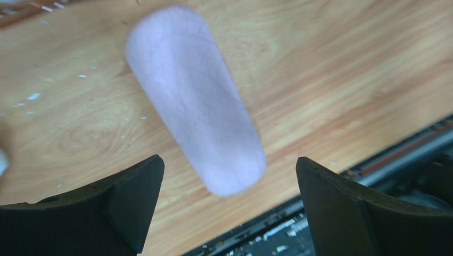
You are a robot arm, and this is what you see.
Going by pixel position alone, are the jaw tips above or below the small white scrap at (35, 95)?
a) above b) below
b
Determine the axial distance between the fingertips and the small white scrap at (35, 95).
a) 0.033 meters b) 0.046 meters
b
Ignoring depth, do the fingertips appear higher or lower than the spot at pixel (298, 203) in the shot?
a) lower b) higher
b
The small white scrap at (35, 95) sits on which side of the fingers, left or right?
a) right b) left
b
